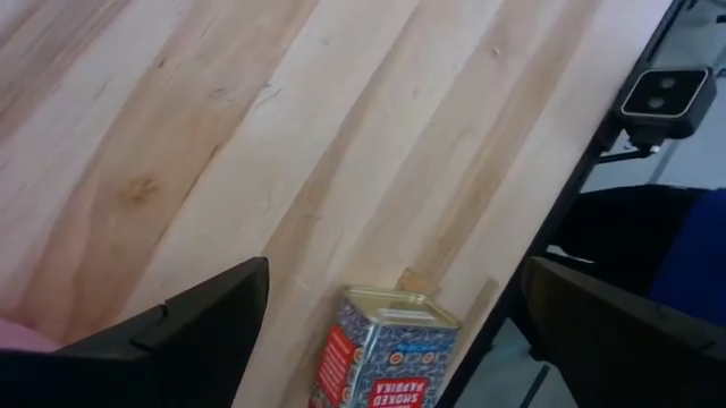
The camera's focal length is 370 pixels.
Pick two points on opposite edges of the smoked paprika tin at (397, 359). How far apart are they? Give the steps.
Actual size ≈ 7.2 cm
Endpoints: (326, 339), (444, 373)
Apparent size = √((444 - 326)² + (373 - 339)²) = 123 px
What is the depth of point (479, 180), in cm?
25.3
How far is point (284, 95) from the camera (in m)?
0.182
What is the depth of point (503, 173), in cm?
26.2
